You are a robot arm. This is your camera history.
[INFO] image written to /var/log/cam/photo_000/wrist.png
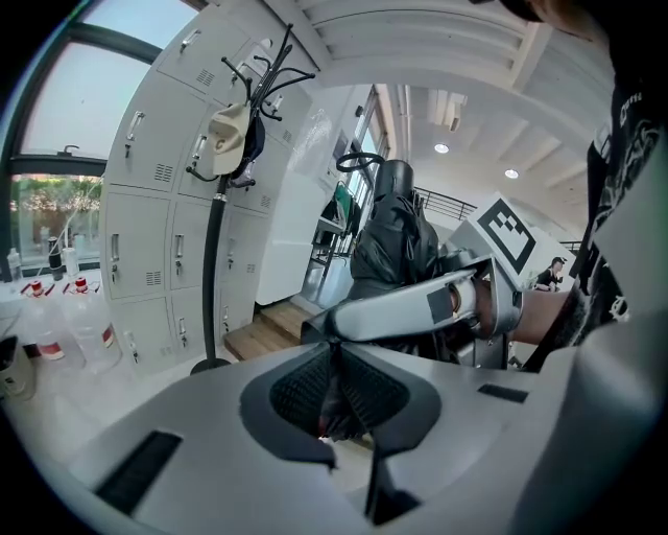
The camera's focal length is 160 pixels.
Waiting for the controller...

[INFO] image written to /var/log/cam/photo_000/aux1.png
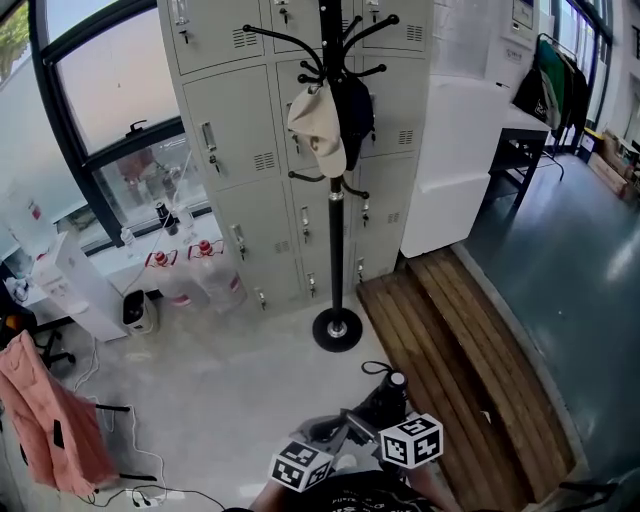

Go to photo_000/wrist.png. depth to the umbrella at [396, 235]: 0.12 meters.
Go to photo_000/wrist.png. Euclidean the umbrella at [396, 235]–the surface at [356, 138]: 3.79 meters.
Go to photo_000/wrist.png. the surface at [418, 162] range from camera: 5.10 meters.
